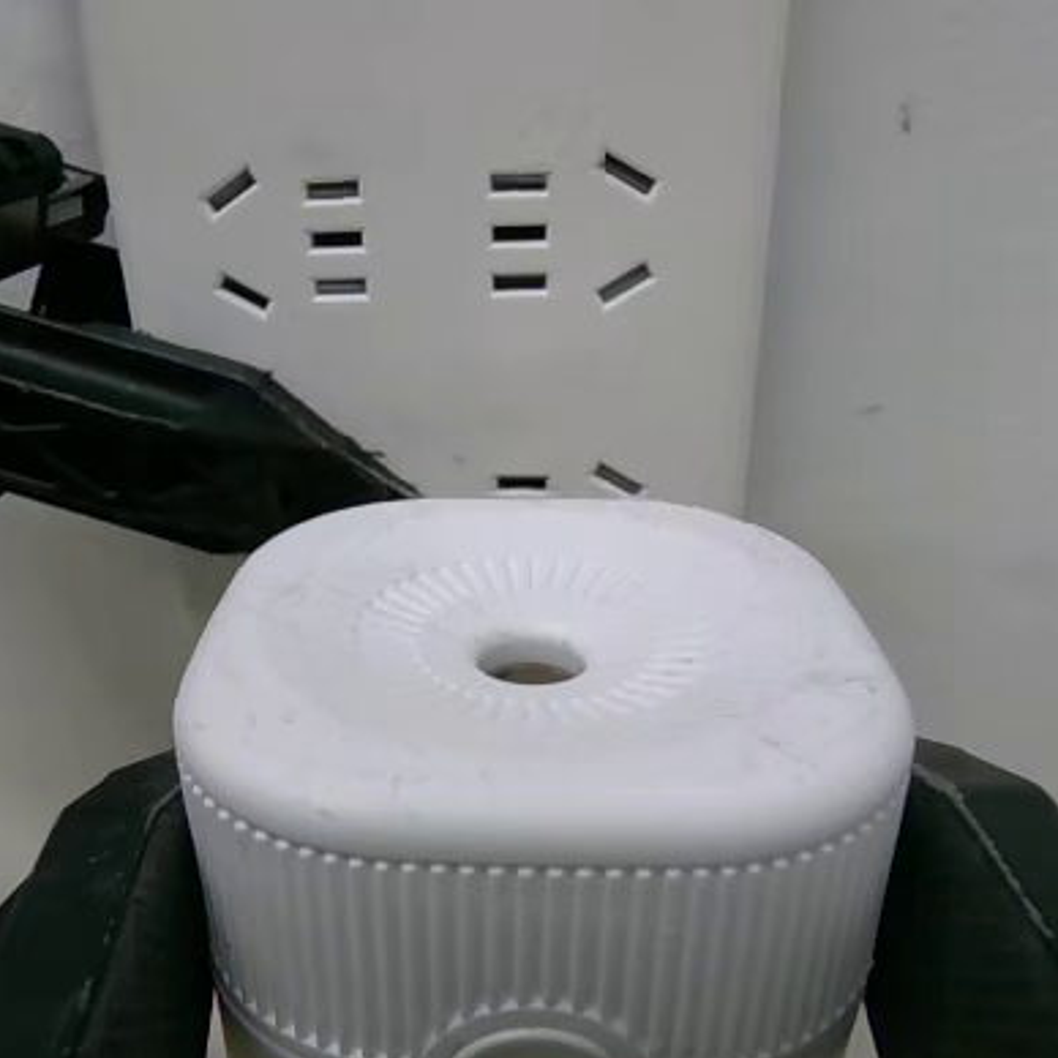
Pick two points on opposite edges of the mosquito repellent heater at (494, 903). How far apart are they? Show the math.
Real span ≈ 5.0 cm
Edge pixels: (205, 903), (882, 903)
Span in the image = 882 − 205 = 677 px
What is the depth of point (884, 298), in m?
0.147
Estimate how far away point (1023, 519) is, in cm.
15.3
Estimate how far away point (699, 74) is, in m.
0.125
